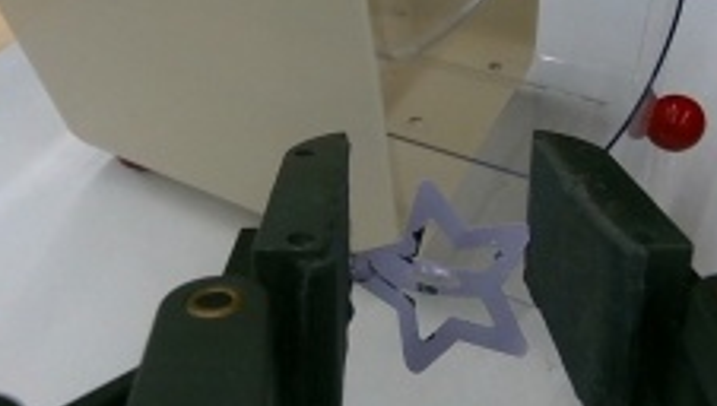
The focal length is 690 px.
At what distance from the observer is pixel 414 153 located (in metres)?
0.182

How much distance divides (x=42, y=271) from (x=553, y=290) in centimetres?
24.2

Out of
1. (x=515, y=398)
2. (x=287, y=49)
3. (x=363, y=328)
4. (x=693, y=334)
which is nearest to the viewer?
(x=693, y=334)

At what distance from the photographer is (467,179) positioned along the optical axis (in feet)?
0.583

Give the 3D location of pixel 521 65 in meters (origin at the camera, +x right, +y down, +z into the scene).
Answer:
(0.070, -0.059, 0.289)

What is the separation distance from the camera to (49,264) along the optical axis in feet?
0.933

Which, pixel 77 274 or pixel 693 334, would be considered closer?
pixel 693 334

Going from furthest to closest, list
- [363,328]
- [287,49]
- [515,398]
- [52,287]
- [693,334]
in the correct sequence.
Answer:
[52,287] → [363,328] → [515,398] → [287,49] → [693,334]

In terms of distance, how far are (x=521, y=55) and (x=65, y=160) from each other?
0.212 m

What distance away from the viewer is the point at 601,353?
82mm

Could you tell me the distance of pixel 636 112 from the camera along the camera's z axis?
0.178 meters

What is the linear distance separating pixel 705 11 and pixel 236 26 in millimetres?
255

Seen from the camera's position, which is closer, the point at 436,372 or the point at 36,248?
the point at 436,372

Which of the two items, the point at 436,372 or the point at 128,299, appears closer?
the point at 436,372

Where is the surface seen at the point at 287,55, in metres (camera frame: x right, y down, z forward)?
(-0.018, -0.038, 0.176)

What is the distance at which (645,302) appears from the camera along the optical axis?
0.076 metres

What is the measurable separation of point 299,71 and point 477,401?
120 mm

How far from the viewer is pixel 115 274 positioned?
276 millimetres

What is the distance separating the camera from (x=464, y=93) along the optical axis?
28.5 centimetres

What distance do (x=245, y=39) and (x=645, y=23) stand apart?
0.162m

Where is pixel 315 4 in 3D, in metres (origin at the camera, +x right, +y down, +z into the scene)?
(-0.010, -0.046, 0.155)

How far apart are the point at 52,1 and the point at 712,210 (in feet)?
0.790

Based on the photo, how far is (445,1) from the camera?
16.6 centimetres
